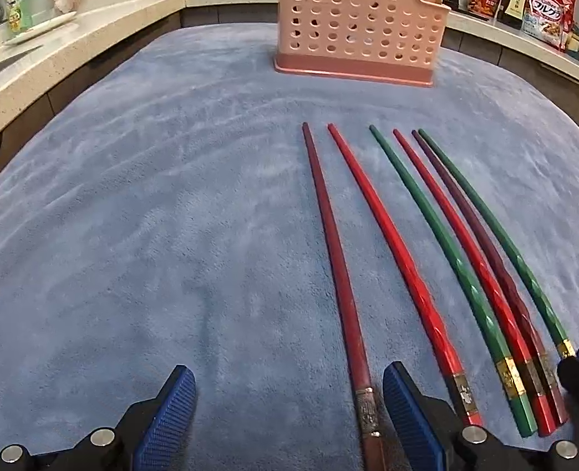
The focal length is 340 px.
Please compare the spot at pixel (87, 181) and the spot at pixel (185, 41) and say which is nearer to the camera. Answer in a sentence.
Looking at the spot at pixel (87, 181) and the spot at pixel (185, 41), what sits nearer the lens is the spot at pixel (87, 181).

What distance is the spot at pixel (333, 411) from the camera at? Answer in a sentence.
Measured from the camera, the spot at pixel (333, 411) is 4.6 in away.

the depth at the spot at pixel (537, 118)? Answer in a sentence.
The spot at pixel (537, 118) is at a depth of 14.0 in.

What distance is the spot at pixel (11, 289) from the camera at? Answer in a sentence.
The spot at pixel (11, 289) is at a depth of 5.7 in.

So how far away from us is the spot at pixel (446, 47) in this picture? Answer in a sentence.
The scene depth at the spot at pixel (446, 47) is 27.5 in.

Say the depth of the spot at pixel (387, 80). Answer in a sentence.
The spot at pixel (387, 80) sits 13.5 in from the camera.

